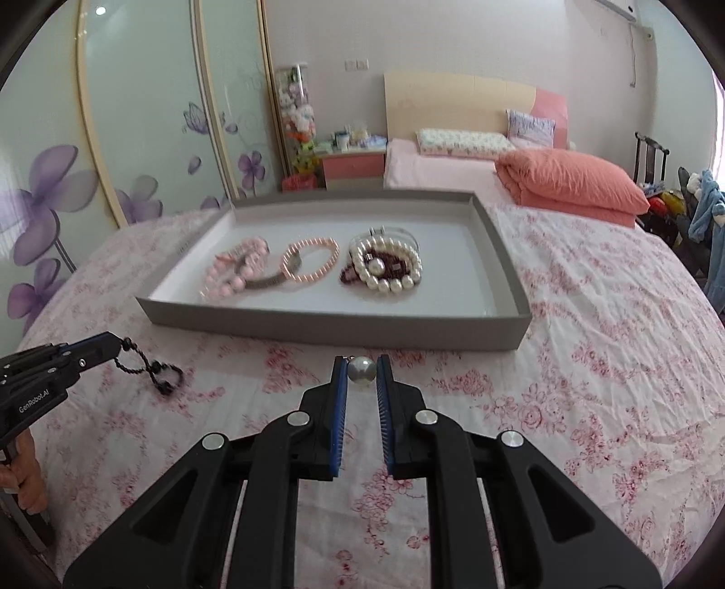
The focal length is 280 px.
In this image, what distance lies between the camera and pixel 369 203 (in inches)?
12.94

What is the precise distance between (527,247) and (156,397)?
0.379 metres

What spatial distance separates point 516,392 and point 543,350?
0.045 m

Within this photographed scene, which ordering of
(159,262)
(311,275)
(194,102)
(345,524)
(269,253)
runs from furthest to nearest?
(194,102)
(159,262)
(269,253)
(311,275)
(345,524)

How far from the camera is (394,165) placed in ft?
4.768

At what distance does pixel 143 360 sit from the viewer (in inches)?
7.37

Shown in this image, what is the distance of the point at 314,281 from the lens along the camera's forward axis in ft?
0.808

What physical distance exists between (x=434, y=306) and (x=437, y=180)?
3.958ft

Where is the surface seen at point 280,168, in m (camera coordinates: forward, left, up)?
(2.084, 0.676, 1.041)

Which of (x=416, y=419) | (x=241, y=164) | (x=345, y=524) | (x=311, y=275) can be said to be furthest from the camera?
(x=241, y=164)

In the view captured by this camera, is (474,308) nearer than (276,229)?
Yes

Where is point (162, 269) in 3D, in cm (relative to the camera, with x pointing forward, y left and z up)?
(23.6, 20.7, 2.6)

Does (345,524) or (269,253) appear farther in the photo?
(269,253)

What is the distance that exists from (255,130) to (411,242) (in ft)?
6.294

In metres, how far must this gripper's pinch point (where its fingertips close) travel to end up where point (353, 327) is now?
0.046

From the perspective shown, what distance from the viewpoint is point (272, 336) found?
19.3cm

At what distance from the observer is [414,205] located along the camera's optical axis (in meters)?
0.320

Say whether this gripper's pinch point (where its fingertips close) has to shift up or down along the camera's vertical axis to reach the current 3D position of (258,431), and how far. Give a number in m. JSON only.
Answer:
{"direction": "down", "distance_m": 0.046}

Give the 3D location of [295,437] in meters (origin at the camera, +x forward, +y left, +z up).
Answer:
(0.069, 0.019, -0.040)

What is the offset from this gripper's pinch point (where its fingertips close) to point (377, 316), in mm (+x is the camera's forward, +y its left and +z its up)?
(32, -8, 23)

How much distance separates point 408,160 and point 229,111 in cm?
114.9

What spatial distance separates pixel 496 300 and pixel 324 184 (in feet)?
6.650

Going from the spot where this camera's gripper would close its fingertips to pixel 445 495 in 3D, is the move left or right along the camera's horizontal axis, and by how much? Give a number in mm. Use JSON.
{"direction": "right", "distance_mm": 18}

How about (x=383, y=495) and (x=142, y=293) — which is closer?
(x=383, y=495)

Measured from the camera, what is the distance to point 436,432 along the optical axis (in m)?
0.071

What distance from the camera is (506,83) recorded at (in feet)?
4.706

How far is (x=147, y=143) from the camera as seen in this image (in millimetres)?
800
